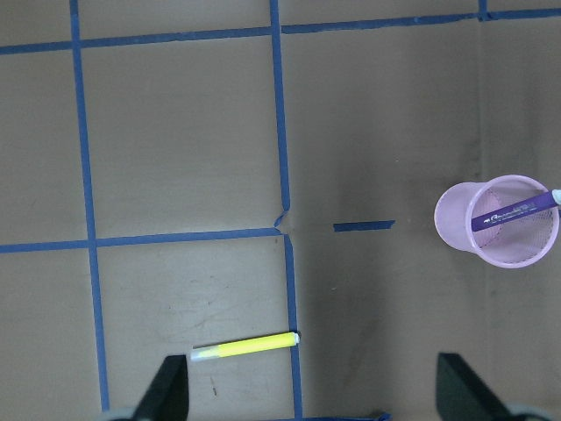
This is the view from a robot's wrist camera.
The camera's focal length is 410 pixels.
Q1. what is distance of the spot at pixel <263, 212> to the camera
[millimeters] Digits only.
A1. 492

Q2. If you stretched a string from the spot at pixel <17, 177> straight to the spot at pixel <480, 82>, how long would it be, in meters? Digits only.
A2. 0.571

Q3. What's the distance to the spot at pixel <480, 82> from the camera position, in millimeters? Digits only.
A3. 483

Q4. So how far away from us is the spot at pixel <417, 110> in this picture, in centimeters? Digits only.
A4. 48.5

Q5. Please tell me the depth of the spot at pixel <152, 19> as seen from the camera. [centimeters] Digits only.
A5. 48.4

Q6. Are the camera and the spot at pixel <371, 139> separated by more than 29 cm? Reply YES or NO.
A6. YES

